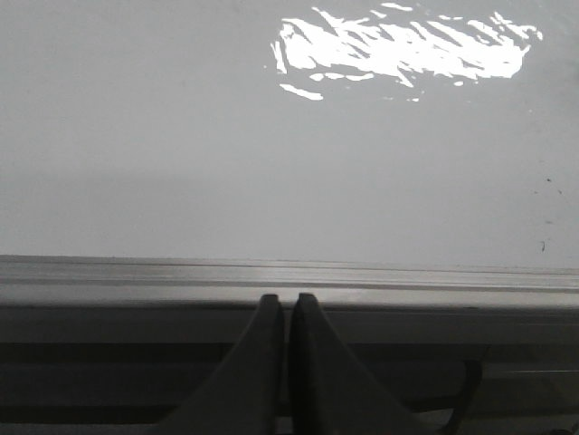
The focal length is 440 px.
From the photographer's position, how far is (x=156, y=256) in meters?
0.178

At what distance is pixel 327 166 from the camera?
0.194 m

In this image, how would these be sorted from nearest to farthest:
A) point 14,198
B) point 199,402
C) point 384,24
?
point 199,402 → point 14,198 → point 384,24

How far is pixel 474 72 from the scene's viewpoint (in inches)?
8.23

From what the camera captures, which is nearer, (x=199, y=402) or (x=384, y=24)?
(x=199, y=402)

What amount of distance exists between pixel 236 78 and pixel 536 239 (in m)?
0.151

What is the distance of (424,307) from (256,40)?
13.3 cm

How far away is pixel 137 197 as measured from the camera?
183mm

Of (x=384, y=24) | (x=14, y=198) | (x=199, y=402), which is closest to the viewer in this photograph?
(x=199, y=402)

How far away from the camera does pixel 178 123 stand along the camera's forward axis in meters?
0.188

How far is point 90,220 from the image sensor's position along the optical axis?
17.9 cm

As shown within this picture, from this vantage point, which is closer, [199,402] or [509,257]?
[199,402]

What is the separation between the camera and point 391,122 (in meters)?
0.200

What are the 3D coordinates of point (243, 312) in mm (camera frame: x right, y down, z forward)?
(-17, 42, 168)

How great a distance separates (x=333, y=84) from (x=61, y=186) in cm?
12.1

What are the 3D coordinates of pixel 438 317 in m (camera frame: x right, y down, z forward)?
(0.059, 0.047, 0.179)

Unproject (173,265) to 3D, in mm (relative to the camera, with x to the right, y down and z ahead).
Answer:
(-46, 26, 174)

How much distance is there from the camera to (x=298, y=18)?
0.200 m

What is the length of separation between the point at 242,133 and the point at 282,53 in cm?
4.1

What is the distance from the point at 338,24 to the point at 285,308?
14.6 cm

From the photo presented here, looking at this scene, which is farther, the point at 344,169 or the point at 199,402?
the point at 344,169

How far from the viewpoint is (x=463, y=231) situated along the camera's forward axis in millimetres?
198

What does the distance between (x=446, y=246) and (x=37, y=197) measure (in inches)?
6.71
